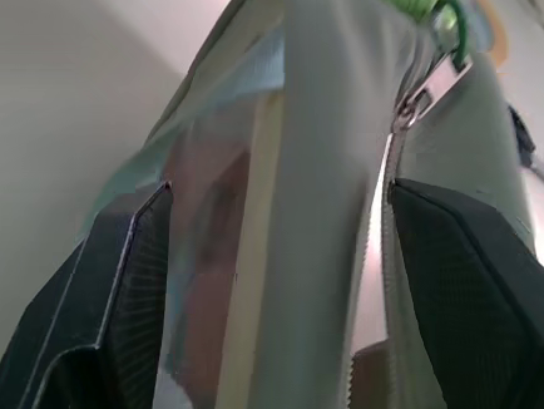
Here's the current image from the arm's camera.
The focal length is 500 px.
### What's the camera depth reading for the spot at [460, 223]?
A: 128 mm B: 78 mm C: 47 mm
B: 78 mm

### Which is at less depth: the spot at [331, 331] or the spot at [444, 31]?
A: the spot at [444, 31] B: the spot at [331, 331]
B: the spot at [331, 331]

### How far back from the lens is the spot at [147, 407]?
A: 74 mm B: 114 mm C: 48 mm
A: 74 mm

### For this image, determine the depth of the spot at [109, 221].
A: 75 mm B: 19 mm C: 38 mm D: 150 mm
A: 75 mm

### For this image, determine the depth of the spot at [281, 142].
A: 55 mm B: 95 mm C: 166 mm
B: 95 mm

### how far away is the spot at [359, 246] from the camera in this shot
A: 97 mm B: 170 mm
A: 97 mm

